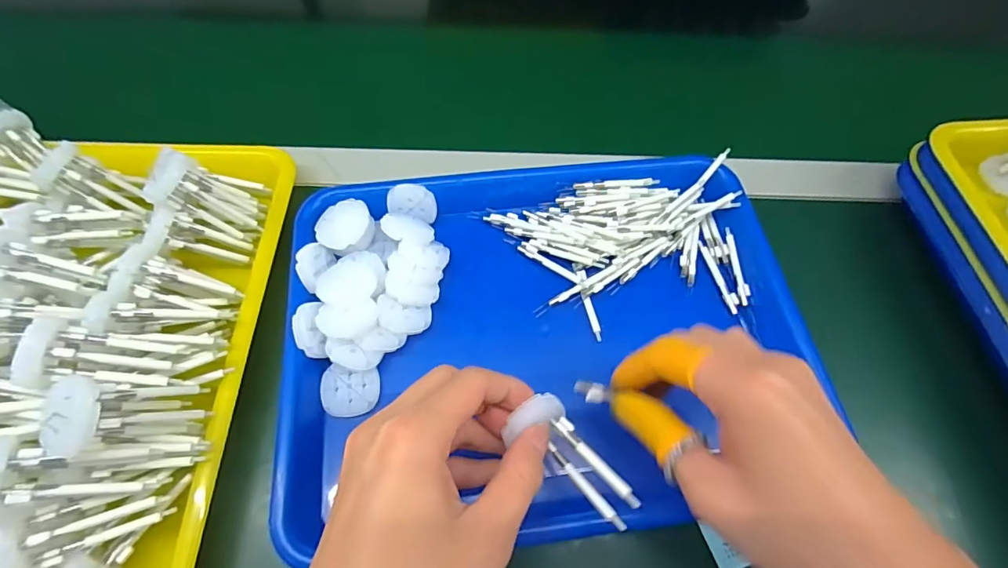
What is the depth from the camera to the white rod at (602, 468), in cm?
22.8
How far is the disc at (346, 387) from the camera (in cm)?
29.6
